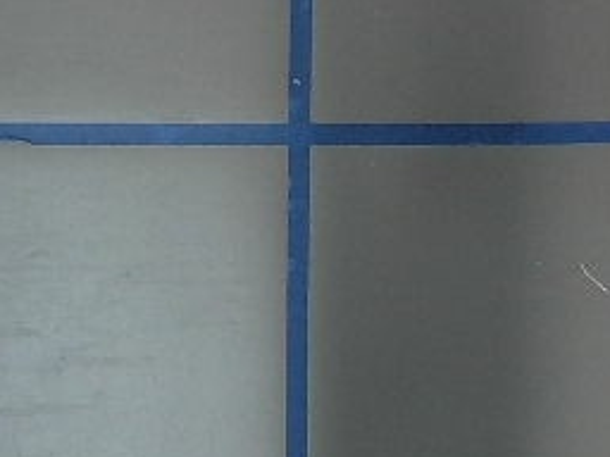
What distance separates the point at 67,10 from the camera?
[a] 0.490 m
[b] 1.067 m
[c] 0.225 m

a

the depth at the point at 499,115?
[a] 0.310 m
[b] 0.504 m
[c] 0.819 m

b

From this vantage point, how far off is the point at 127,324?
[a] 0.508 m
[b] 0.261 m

a

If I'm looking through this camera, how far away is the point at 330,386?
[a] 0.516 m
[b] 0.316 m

a

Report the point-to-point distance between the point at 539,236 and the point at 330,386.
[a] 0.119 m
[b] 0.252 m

a

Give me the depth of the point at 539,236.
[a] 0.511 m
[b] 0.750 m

a

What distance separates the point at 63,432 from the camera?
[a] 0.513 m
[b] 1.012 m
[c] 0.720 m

a

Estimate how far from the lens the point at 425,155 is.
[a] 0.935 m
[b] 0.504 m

b

